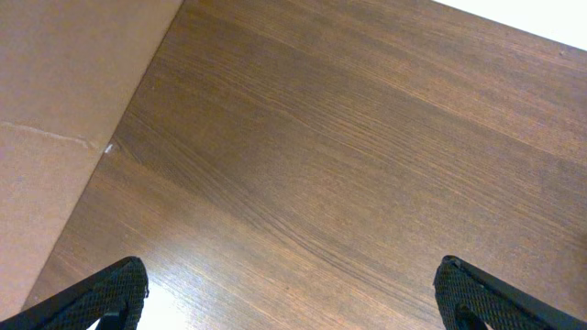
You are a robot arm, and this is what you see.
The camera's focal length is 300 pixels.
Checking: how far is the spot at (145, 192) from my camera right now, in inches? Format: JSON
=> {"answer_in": 19.0}
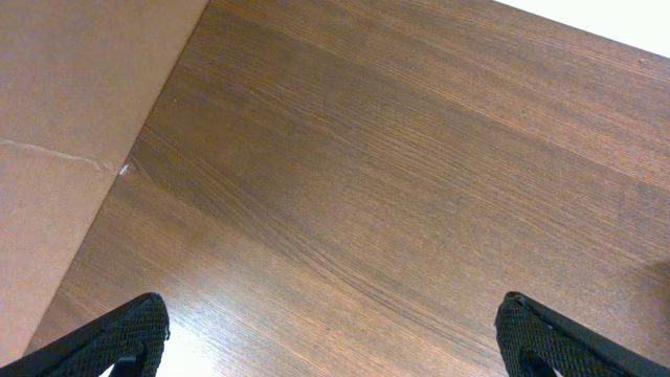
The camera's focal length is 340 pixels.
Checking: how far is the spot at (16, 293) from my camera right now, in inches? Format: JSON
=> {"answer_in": 19.4}
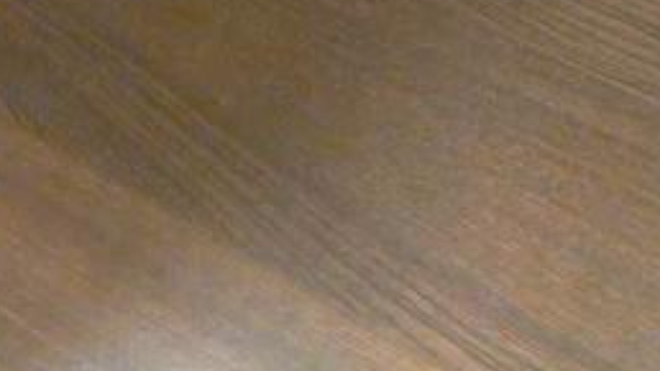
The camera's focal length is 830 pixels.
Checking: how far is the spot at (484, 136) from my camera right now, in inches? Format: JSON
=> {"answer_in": 17.2}
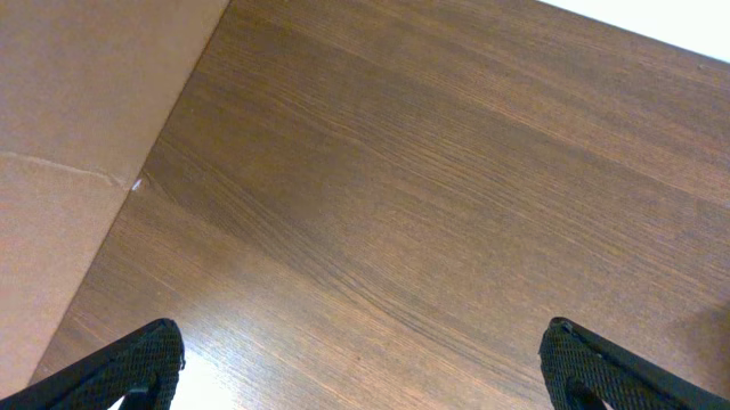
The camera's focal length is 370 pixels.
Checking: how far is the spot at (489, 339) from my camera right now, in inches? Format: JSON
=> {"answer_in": 16.0}
